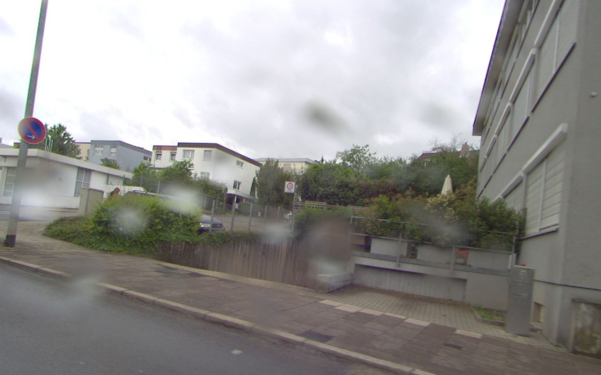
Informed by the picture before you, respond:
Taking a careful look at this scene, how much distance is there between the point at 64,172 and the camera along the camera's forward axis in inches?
1280

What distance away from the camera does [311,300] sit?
791 cm

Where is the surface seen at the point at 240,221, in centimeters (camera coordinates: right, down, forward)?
(-228, 124, 1573)

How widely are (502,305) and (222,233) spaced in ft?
29.2

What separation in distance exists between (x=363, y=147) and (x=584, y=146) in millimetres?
61328

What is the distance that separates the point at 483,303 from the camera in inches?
416

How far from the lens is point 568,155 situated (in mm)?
7415

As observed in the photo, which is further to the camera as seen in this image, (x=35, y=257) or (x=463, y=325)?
(x=35, y=257)

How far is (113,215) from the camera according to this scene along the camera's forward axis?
39.3 ft

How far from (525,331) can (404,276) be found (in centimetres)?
445

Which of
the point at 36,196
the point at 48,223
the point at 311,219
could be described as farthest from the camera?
the point at 36,196

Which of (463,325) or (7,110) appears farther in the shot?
(7,110)

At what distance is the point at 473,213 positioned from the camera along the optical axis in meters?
10.6

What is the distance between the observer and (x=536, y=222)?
9.56m

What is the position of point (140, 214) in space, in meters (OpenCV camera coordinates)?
(-4.81, 0.78, 12.52)

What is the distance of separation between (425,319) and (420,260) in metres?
3.71

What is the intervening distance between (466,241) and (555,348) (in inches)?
175

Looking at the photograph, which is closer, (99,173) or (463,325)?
(463,325)

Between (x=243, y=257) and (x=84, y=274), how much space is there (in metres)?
8.78

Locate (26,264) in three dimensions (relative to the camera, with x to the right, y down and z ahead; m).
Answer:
(-5.31, 1.44, 7.93)

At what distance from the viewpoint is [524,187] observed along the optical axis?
438 inches

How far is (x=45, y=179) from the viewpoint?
31243 mm

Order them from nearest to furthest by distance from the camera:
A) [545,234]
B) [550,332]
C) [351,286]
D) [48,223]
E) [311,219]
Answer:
[550,332] < [545,234] < [351,286] < [48,223] < [311,219]
